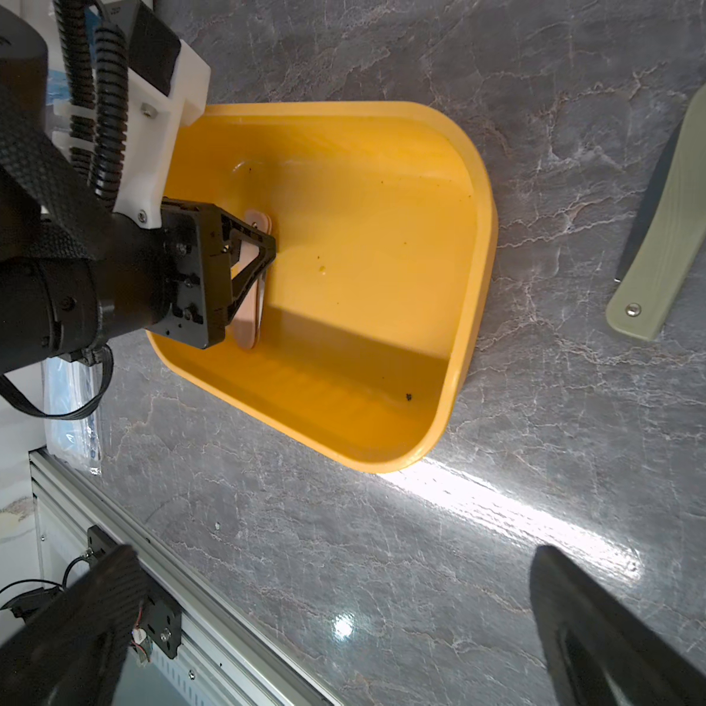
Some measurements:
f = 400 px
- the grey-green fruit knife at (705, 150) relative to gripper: right: 0.15 meters, then up: 0.08 meters, then forward: 0.11 meters
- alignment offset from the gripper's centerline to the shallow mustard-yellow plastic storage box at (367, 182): right: 0.02 meters, then up: 0.06 meters
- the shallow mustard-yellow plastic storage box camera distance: 0.25 meters
